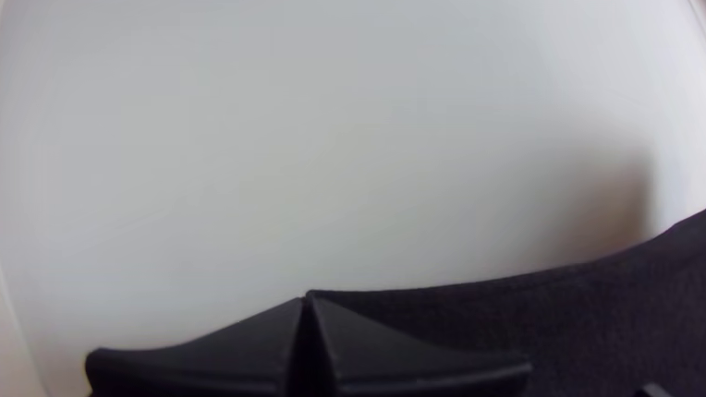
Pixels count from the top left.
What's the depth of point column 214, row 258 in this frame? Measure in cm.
29.2

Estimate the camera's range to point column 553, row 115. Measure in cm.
30.4

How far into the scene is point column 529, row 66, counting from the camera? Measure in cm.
30.1

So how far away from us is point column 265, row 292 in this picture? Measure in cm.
29.4

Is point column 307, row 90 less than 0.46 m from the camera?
Yes.

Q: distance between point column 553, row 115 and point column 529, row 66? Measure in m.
0.062

